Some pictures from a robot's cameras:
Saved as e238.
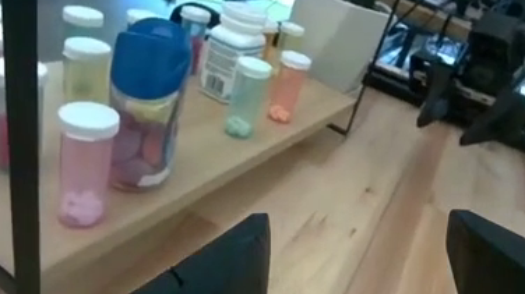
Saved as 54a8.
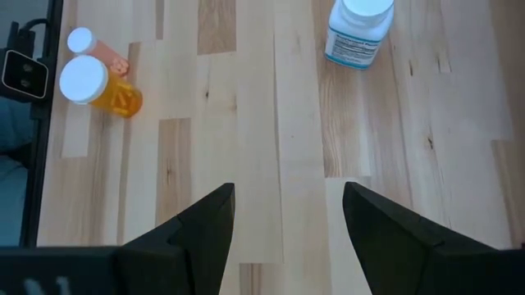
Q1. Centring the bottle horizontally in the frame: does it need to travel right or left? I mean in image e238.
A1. right

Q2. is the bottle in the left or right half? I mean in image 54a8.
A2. right

